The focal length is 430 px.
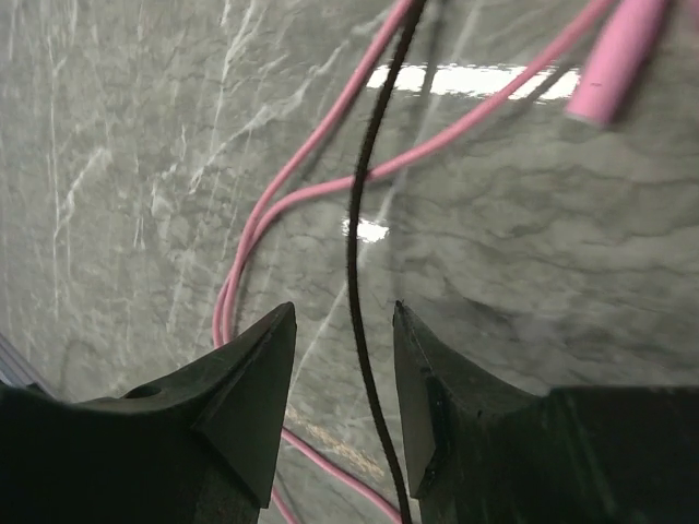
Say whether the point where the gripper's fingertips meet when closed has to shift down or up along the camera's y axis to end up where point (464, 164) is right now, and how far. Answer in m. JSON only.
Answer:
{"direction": "up", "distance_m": 0.050}

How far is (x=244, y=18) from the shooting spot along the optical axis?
187mm

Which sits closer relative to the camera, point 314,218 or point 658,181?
point 658,181

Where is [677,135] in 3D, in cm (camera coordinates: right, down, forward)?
(8.1, -3.1, 10.8)

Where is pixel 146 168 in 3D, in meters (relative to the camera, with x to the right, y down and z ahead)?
(-0.131, -0.057, 0.265)

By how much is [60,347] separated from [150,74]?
1.183 feet

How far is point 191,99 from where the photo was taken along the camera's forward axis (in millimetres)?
223

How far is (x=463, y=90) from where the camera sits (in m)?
0.137

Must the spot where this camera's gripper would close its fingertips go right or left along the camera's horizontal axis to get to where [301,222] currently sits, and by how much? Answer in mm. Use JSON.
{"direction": "left", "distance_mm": 20}

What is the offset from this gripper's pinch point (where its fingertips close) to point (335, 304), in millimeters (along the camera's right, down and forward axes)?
(-5, 1, 44)

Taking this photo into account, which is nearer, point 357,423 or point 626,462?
point 626,462

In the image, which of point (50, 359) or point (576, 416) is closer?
point (576, 416)

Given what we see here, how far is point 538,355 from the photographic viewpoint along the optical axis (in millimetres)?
143

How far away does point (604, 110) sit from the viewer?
10.7 centimetres

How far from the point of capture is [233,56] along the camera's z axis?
19.7 cm

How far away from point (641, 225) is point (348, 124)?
0.344ft

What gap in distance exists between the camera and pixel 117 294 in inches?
13.17

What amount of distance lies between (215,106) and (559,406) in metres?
0.217

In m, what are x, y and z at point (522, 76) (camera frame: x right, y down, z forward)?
(0.044, -0.049, 0.115)

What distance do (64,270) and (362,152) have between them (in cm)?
36.2

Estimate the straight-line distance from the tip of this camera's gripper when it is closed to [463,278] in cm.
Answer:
4.5

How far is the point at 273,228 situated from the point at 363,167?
2.51 inches

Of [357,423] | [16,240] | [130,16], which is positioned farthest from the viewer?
[16,240]

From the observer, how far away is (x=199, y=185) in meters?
0.236

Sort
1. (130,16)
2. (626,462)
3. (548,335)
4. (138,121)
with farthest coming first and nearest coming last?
(138,121) > (130,16) > (548,335) > (626,462)

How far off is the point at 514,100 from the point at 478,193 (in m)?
0.030

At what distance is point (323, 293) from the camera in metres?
0.197
